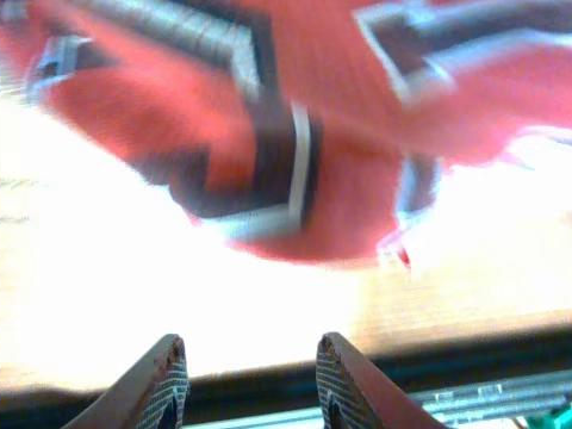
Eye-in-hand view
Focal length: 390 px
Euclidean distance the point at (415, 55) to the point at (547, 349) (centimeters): 18.8
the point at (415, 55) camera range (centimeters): 9.4
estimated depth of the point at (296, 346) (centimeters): 17.8
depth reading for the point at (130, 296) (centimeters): 13.4
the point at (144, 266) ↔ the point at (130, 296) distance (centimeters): 1.7
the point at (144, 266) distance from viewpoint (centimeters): 12.5
